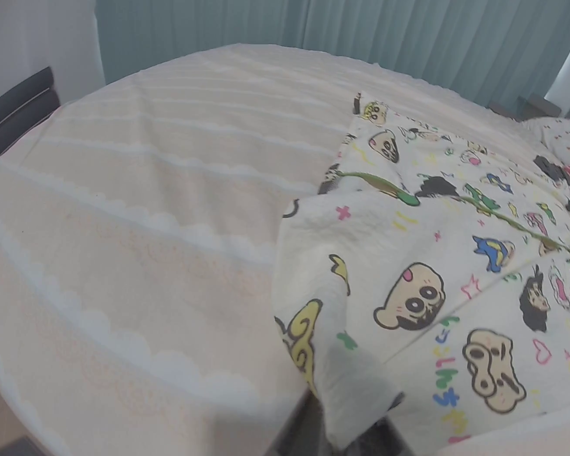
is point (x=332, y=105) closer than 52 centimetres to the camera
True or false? true
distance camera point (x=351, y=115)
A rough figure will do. 33 centimetres or so.
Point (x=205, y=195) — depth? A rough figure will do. Roughly 18 centimetres from the viewpoint.
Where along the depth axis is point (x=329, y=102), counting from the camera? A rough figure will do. That's 36 centimetres.
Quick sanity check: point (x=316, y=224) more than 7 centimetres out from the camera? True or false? true
